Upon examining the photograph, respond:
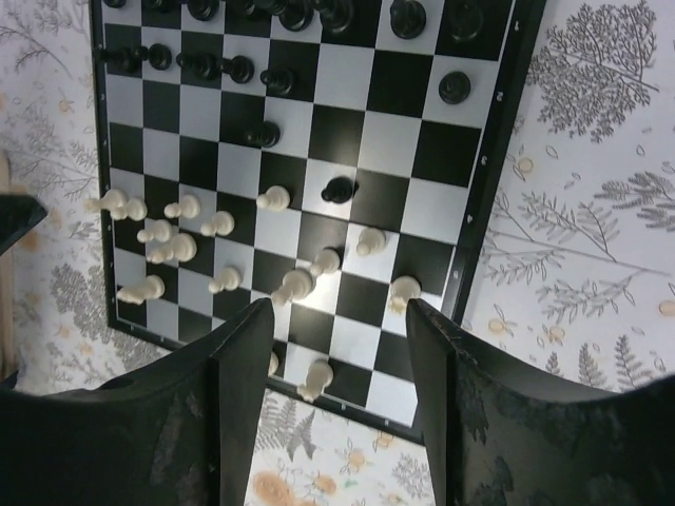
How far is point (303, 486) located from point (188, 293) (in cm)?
19.2

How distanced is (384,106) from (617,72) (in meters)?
0.11

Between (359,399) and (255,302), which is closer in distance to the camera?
(255,302)

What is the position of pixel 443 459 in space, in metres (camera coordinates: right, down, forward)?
(0.024, 0.047, 0.096)

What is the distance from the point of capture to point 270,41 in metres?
0.24

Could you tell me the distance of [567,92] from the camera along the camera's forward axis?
0.682 feet

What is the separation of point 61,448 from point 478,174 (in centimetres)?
21.2

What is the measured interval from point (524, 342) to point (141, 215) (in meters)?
0.28

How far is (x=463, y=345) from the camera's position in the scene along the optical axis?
0.10m

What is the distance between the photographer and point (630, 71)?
0.646ft

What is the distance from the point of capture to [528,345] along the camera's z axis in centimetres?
25.0

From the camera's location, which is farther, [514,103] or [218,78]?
[218,78]

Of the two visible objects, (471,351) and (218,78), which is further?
(218,78)

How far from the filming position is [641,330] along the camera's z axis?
0.23m

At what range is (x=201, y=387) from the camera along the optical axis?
3.04 inches

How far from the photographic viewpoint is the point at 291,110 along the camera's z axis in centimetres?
24.3

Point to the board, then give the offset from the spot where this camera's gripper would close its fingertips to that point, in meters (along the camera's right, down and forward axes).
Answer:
(489, 148), offset (0.078, -0.076, 0.063)

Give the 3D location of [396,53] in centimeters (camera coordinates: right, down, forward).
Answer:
(2.8, -10.7, 21.5)
